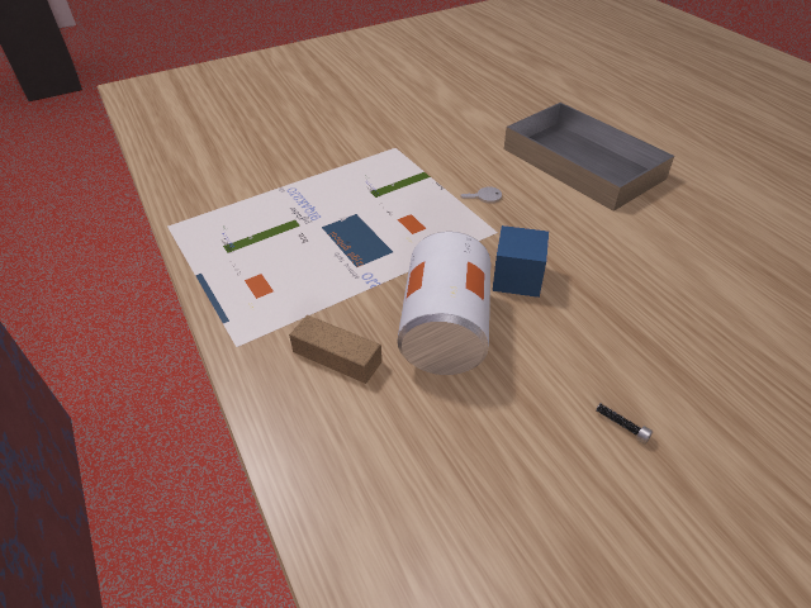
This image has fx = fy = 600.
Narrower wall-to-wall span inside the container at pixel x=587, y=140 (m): 0.09 meters
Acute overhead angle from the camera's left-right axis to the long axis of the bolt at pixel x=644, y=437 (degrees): 42°
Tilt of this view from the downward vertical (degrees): 45°
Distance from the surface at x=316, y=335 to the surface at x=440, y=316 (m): 0.12 meters
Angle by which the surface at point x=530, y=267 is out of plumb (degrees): 0°
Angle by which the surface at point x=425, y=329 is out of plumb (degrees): 1°
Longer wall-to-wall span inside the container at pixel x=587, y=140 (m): 0.17 meters
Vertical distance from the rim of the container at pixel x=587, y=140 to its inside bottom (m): 0.03 meters
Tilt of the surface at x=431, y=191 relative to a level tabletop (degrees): 0°
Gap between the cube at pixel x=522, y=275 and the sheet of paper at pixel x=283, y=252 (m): 0.04 meters
